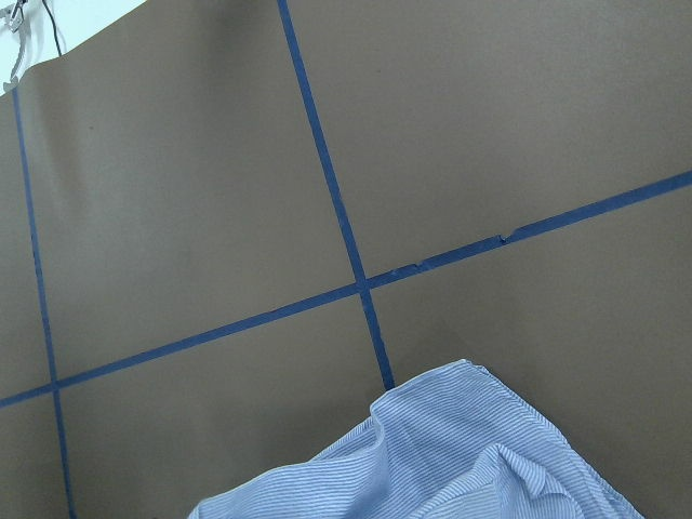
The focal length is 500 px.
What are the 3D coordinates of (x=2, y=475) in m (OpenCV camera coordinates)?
(-0.418, 0.264, 0.602)

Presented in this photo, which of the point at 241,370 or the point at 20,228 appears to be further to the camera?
the point at 20,228

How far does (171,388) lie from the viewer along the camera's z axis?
518 mm

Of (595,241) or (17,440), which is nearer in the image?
(595,241)

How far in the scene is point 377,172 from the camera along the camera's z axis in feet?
1.49

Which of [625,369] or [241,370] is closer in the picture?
[625,369]

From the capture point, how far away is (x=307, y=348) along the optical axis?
1.520 ft

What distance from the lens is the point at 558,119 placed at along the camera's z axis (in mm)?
400

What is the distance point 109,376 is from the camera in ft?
1.81

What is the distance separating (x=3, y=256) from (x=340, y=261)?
0.47 metres

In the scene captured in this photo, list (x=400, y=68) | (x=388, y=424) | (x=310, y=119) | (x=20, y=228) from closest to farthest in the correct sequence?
(x=388, y=424) < (x=400, y=68) < (x=310, y=119) < (x=20, y=228)

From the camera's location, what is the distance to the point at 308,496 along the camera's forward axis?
1.193ft

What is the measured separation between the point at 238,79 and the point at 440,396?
0.37 metres

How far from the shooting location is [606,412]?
36.7cm

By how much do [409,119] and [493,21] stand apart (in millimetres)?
107

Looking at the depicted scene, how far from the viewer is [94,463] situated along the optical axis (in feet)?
1.80

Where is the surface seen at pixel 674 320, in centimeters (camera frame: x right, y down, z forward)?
(23.3, 4.5, 35.6)

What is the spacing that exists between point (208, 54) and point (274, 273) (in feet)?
0.84

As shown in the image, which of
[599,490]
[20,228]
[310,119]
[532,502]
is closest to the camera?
[599,490]

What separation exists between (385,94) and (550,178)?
165 mm

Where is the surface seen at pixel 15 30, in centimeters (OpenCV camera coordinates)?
(-55.8, -38.2, 83.5)

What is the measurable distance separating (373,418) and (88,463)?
1.163 feet

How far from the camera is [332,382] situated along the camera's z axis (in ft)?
1.48
